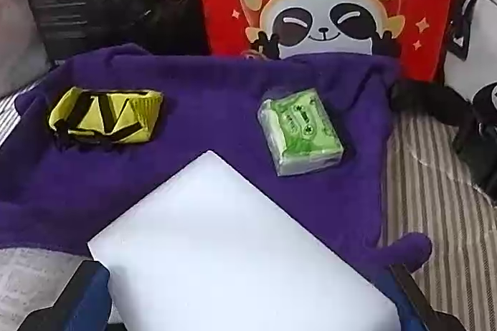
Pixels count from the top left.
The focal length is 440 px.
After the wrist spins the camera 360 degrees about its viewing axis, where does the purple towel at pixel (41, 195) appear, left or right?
left

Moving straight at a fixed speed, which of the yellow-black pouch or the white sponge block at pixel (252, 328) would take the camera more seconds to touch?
the yellow-black pouch

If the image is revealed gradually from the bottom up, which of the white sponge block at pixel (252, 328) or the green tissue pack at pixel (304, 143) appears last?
the green tissue pack

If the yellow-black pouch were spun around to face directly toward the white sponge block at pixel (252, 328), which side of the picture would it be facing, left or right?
right

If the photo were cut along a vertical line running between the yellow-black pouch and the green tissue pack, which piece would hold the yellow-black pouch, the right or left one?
left

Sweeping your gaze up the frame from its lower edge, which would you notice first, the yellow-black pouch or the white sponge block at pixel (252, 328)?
the white sponge block

